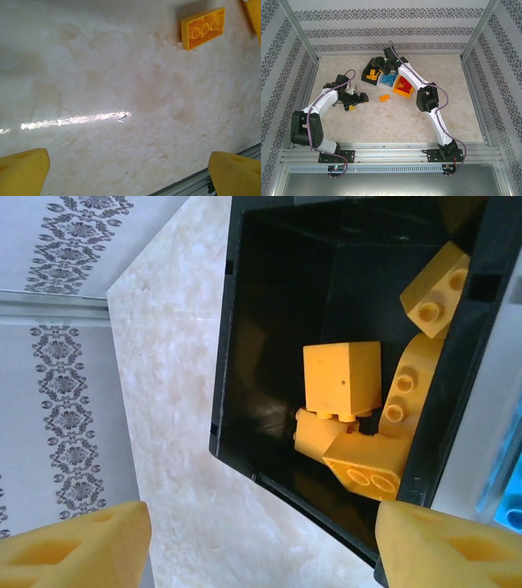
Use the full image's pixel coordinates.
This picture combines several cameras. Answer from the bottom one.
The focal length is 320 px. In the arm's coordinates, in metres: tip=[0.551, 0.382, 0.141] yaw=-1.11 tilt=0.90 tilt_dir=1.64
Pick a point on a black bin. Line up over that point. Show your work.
Black bin: at (269, 318)
Where the gripper would land: (392, 457)
Offset right in the picture ≈ -0.070 m
Offset up in the picture ≈ 0.065 m
Picture right, in the arm's axes = (cos(yaw), sin(yaw)) = (cos(-1.11), sin(-1.11)) = (0.445, -0.896)
Picture up, in the arm's axes = (-sin(yaw), cos(yaw)) = (0.896, 0.445)
Move = offset right × picture right + offset up × picture up = -0.070 × (0.445, -0.896) + 0.065 × (0.896, 0.445) = (0.027, 0.092) m
Target = tip + move = (0.551, 0.382) + (0.027, 0.092) = (0.578, 0.474) m
Distance to move = √(0.027² + 0.092²) = 0.096 m
Lined up before the move (within 0.02 m)? 0.096 ≥ 0.02, so no
